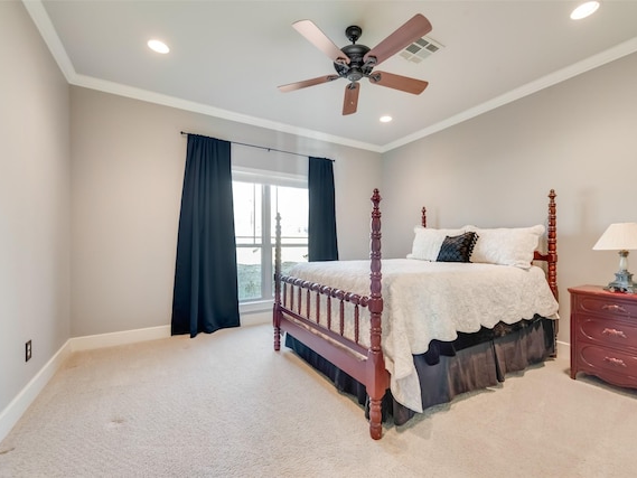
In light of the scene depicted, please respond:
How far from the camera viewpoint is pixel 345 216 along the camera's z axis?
4.76m

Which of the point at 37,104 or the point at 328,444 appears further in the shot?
the point at 37,104

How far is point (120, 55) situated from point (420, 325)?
10.6ft

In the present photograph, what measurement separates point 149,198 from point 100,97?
1.06m

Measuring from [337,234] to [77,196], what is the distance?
3.10m

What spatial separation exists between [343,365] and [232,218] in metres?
2.38

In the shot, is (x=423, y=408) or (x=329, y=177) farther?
(x=329, y=177)

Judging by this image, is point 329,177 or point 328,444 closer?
point 328,444

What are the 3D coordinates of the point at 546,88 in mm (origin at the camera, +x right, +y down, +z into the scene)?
(2243, -1470, 2844)

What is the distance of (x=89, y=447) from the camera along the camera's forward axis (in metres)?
1.68

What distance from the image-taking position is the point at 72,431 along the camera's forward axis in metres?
1.82

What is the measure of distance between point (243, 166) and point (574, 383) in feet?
12.9

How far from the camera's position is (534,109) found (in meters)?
2.95

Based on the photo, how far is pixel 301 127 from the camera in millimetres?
4191

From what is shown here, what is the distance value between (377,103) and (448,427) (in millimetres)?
3136

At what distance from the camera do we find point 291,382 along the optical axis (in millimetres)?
2355

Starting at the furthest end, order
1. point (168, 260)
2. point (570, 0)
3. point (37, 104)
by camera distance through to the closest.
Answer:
point (168, 260) > point (37, 104) > point (570, 0)

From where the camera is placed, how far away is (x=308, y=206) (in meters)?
4.42

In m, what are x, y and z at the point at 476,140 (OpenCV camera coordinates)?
(1.89, -1.18, 3.51)

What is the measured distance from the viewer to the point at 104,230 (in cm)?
322

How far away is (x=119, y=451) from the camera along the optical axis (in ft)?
5.36

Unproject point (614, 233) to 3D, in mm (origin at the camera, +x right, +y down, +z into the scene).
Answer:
(2112, -40, 2044)

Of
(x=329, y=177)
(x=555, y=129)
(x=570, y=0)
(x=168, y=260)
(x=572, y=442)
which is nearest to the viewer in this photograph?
(x=572, y=442)
